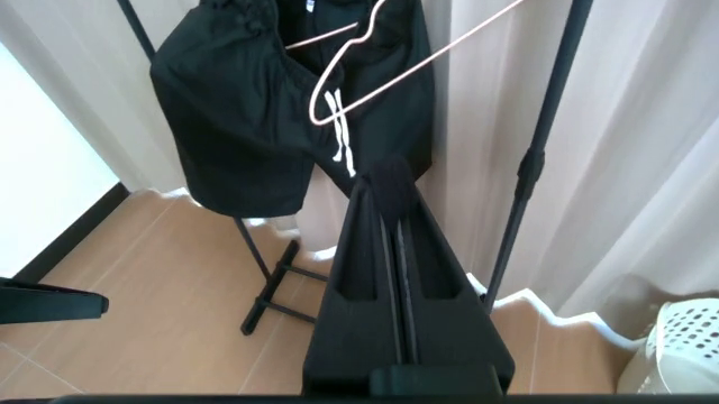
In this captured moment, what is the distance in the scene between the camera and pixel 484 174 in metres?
0.927

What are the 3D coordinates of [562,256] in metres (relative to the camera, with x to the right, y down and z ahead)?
(0.575, 0.157, 1.021)

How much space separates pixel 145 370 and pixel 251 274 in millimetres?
467

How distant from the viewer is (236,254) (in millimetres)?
1525

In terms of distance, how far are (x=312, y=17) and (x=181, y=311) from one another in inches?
47.75

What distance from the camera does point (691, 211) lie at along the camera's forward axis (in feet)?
2.410

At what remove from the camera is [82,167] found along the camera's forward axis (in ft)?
5.266

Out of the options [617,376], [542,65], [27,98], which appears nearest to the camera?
[542,65]

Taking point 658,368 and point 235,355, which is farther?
point 235,355

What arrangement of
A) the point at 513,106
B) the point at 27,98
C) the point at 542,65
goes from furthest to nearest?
the point at 27,98 → the point at 513,106 → the point at 542,65

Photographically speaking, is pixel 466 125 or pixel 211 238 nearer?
pixel 466 125

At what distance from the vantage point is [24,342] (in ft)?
4.371

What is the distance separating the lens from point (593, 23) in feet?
1.820

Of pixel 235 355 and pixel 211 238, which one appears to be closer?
pixel 235 355

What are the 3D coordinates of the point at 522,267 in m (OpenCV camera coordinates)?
(0.510, 0.207, 1.123)

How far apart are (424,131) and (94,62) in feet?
3.817

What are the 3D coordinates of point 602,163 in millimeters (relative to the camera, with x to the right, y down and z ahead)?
(527, -80, 780)

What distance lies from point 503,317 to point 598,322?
11.08 inches

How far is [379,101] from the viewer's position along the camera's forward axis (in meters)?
0.694

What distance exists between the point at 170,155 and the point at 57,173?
47.8 centimetres

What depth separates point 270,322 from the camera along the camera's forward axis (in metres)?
1.302

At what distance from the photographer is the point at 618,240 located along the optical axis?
2.732 feet

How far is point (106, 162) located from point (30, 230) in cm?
40.7
